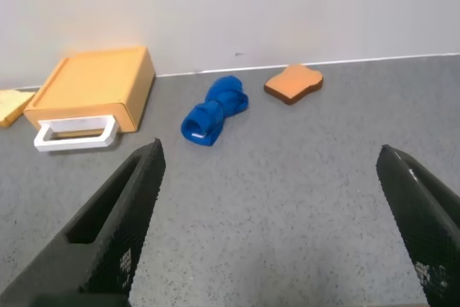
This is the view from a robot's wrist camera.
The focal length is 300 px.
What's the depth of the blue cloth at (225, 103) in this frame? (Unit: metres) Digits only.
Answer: 0.587
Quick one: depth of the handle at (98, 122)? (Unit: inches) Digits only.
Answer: 22.3
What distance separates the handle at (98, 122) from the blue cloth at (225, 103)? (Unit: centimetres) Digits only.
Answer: 24.8
